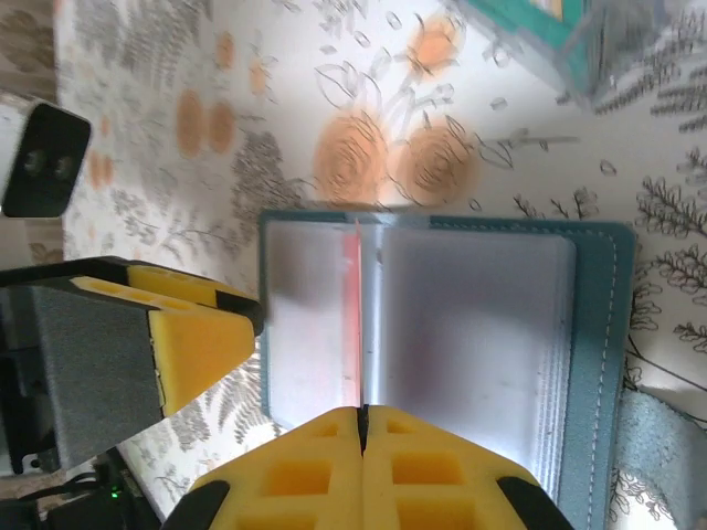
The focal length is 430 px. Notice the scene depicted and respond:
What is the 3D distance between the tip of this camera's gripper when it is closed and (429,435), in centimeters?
2.2

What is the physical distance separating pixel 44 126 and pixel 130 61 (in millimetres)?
217

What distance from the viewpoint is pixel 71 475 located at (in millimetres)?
404

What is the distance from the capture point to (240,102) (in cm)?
22.2

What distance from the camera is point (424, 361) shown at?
137 millimetres

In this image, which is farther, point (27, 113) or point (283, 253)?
point (283, 253)

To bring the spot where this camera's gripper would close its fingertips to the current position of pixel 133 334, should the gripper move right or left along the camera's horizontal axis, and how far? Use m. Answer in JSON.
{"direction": "left", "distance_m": 0.071}

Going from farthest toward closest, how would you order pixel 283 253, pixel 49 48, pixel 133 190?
pixel 49 48, pixel 133 190, pixel 283 253

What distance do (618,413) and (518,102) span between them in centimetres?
8.6

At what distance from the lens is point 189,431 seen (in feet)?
1.009

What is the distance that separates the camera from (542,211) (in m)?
0.118

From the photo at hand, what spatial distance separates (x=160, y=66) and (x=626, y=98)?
0.944ft

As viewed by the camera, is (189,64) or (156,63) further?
(156,63)

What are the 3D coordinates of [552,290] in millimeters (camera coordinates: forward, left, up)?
(108, -49, -7)

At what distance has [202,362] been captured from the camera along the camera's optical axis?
145 mm

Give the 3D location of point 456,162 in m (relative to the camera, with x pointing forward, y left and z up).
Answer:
(0.136, -0.032, 0.032)

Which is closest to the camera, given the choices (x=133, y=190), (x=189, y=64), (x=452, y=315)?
(x=452, y=315)

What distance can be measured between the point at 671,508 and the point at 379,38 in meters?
0.163

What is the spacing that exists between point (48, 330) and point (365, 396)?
10.4 centimetres

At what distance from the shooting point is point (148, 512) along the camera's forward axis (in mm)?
383

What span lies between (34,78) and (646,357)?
685 mm

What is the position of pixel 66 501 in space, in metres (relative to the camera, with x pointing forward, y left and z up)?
(0.379, 0.257, -0.211)

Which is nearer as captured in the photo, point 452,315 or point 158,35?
point 452,315

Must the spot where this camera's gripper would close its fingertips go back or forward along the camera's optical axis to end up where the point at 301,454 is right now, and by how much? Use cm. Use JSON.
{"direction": "back", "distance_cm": 2.3}

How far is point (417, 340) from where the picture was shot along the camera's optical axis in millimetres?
139

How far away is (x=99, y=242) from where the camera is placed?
1.412 ft

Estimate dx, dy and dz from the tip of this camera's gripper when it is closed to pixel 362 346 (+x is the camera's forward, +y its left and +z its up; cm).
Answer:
(6.2, -0.1, 0.6)
